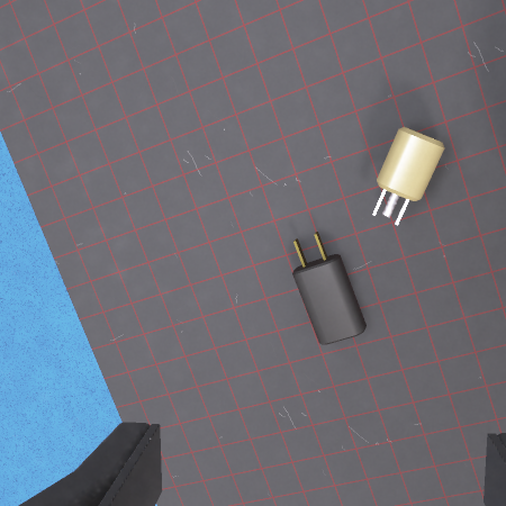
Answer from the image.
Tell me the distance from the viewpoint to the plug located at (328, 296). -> 12.0 in
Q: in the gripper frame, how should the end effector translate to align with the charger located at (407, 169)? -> 1.6 in right; 2.5 in up
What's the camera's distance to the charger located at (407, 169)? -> 10.6 in
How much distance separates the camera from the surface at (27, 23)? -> 12.8 in
